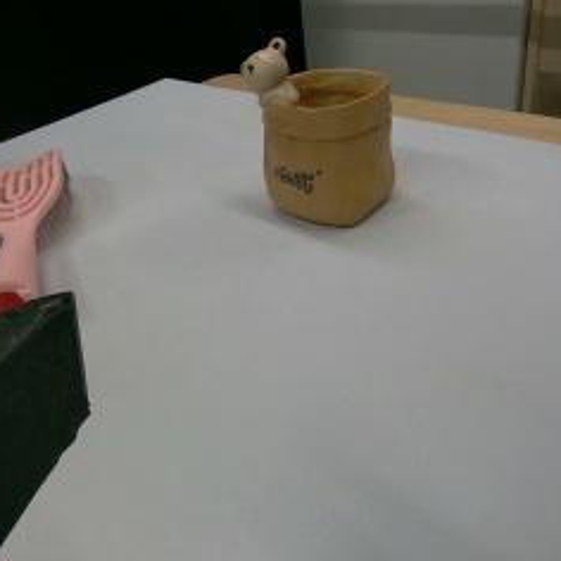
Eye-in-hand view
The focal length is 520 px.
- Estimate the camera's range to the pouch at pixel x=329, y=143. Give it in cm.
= 28.9
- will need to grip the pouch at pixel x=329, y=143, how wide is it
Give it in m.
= 0.077
